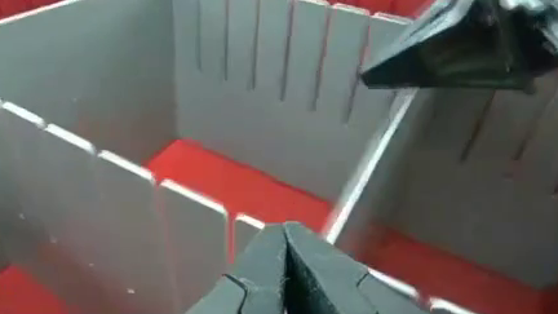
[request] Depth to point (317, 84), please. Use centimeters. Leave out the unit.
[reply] 32.2
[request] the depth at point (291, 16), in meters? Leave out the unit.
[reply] 0.306
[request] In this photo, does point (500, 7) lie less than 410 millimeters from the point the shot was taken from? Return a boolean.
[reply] True
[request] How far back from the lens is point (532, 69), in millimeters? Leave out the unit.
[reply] 201
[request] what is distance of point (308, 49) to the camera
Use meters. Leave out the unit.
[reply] 0.312
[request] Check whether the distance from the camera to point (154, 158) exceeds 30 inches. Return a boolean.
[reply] False
